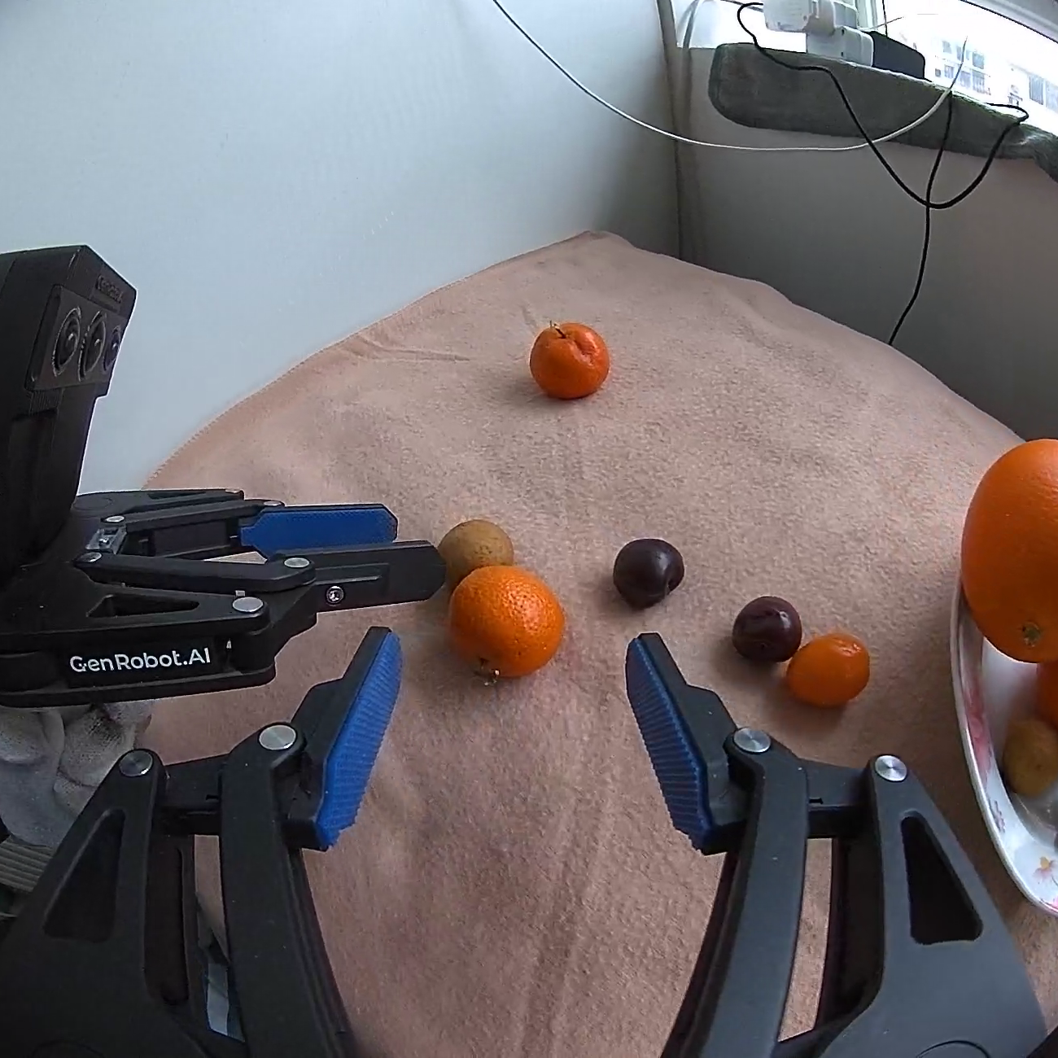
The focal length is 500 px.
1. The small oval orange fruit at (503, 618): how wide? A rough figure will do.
4 centimeters
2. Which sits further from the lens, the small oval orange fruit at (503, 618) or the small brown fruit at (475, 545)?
the small brown fruit
